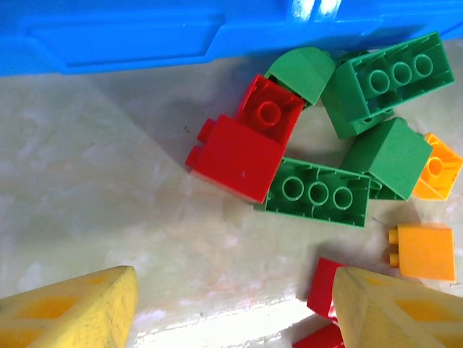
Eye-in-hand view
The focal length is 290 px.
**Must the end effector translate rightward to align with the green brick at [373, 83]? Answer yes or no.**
yes

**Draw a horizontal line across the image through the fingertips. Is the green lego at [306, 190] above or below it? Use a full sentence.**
In the image, the green lego at [306, 190] is above the fingertips.

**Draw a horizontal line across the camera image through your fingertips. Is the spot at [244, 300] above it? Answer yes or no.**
No.

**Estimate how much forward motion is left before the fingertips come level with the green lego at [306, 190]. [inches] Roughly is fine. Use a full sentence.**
Only counting the approach direction, the green lego at [306, 190] is forward of the fingertip plane by 3in.

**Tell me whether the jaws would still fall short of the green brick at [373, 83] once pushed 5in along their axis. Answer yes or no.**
no

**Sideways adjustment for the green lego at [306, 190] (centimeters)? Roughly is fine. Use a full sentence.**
In the left-right direction, the green lego at [306, 190] is displaced from the claw by 4cm to the right.

